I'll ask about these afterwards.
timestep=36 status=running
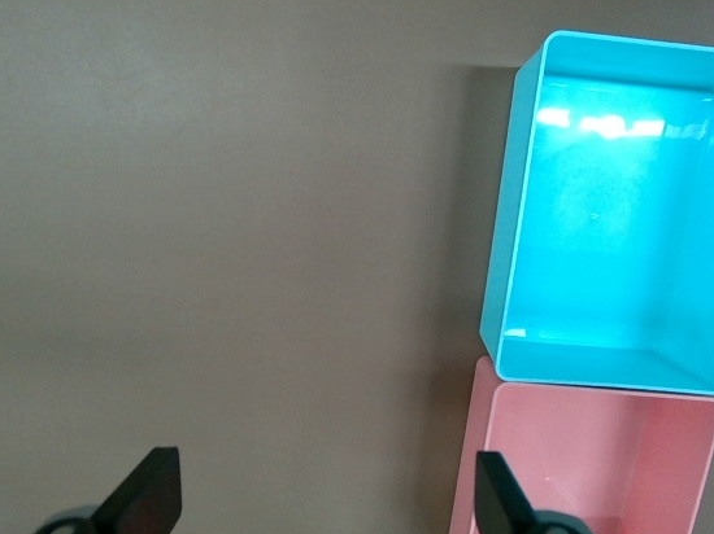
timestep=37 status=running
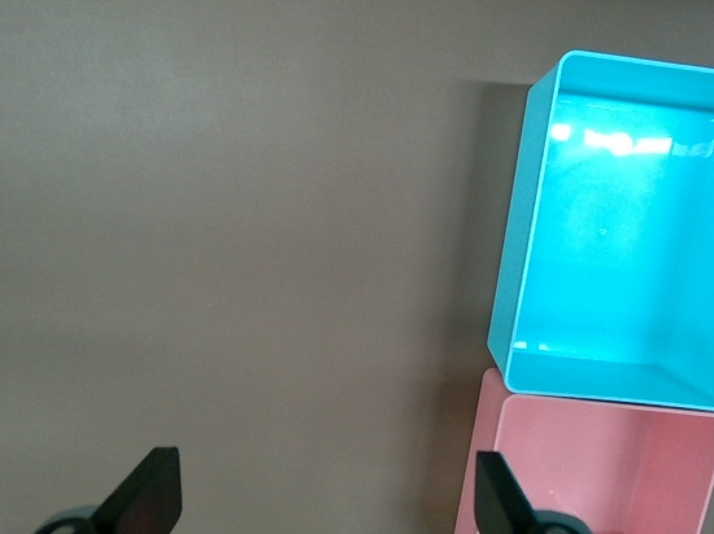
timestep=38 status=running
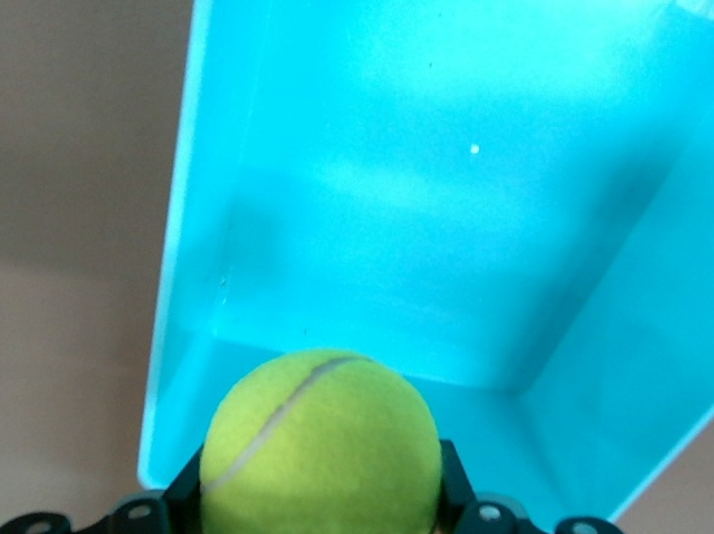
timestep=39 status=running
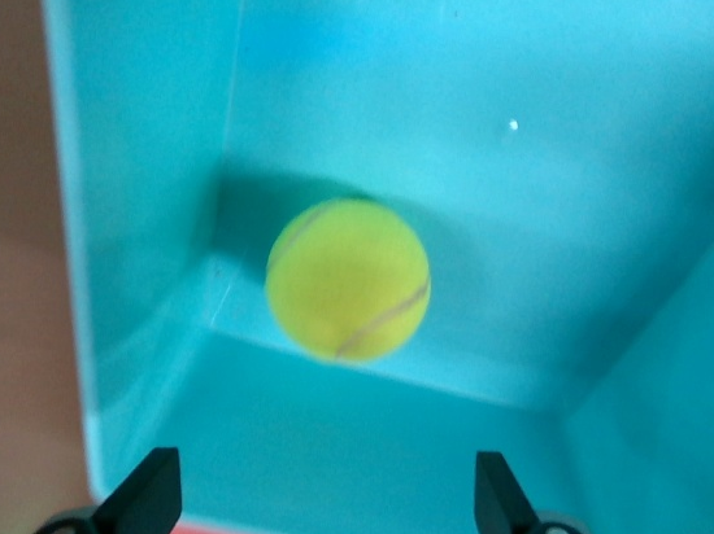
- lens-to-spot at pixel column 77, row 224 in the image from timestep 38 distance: 27 centimeters.
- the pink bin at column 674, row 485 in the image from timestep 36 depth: 55 centimeters.
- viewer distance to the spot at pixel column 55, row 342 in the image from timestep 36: 58 centimeters.
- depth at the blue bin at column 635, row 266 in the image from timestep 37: 58 centimeters.
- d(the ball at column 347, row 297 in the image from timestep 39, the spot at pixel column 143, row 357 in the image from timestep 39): 8 centimeters.
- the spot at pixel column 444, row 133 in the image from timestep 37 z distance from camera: 55 centimeters.
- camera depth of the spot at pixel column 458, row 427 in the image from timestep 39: 28 centimeters.
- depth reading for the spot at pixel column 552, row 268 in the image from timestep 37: 58 centimeters.
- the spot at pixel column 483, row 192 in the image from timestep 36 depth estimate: 56 centimeters.
